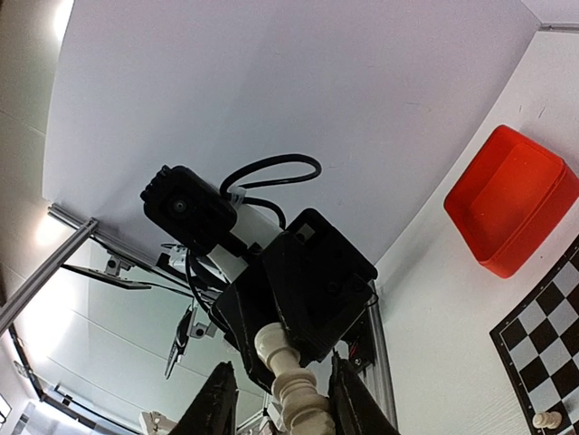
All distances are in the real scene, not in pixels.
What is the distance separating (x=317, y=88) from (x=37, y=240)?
1.513 metres

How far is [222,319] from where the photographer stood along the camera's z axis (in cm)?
19.4

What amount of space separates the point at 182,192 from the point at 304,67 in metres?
0.488

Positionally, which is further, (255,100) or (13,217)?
(13,217)

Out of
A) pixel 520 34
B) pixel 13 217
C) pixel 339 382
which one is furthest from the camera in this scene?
pixel 13 217

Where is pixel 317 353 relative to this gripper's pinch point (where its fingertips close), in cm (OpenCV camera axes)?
(1.4, -0.1, 1.6)

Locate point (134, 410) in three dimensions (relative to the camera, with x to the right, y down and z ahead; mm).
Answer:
(-1318, 1707, 2178)

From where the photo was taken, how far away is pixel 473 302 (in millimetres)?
401

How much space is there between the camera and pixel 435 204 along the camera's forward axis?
2.022 feet

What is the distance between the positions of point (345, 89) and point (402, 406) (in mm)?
589

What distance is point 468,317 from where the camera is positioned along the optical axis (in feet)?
1.300

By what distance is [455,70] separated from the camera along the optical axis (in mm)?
524

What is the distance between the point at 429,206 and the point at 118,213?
0.781m

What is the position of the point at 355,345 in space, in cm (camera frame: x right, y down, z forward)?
(15.5, 27.4, 62.0)

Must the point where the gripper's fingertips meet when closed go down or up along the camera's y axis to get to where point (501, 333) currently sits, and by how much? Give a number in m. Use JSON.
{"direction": "down", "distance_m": 0.095}

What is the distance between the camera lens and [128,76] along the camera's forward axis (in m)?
0.586

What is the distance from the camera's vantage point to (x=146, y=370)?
5.689ft

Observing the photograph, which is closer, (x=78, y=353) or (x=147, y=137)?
(x=147, y=137)

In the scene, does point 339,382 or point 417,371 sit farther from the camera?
point 417,371

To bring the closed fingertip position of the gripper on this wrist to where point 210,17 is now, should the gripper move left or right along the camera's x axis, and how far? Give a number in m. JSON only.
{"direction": "left", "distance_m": 0.144}

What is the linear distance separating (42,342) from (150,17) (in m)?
2.537

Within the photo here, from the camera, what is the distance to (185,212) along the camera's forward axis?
0.575 ft

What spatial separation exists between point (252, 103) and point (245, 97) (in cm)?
2.0

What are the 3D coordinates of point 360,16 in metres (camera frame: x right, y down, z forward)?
(0.149, -0.385, 0.499)

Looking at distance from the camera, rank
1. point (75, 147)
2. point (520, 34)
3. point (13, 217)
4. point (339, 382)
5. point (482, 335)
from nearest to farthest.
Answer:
point (339, 382) → point (482, 335) → point (520, 34) → point (75, 147) → point (13, 217)

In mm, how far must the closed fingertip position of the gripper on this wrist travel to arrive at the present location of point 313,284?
81

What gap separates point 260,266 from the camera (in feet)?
0.592
